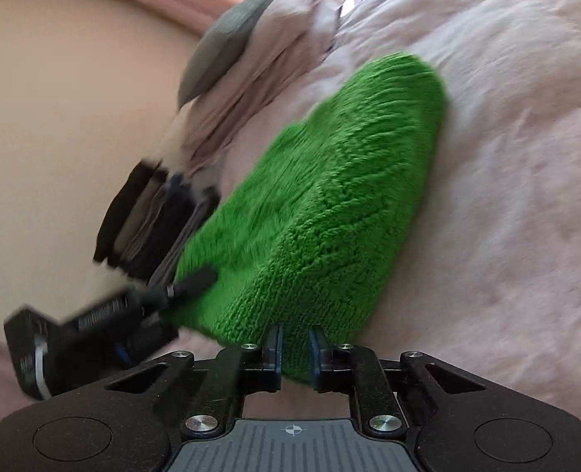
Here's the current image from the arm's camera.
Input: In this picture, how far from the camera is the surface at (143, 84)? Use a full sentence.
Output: Measured from the camera, the surface at (143, 84) is 1.535 m away.
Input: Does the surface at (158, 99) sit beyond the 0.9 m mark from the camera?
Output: Yes.
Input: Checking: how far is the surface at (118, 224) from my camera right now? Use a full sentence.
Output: From where the picture was taken, the surface at (118, 224) is about 0.744 m away.
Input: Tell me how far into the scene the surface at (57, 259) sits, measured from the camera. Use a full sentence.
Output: The photo places the surface at (57, 259) at a depth of 1.053 m.
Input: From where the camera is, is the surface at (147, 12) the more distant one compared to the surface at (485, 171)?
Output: Yes.
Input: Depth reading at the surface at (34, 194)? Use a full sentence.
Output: The distance from the camera to the surface at (34, 194) is 1.052 m.
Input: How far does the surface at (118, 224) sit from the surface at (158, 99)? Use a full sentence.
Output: Going straight from the surface at (158, 99) to the surface at (118, 224) covers 1.150 m.
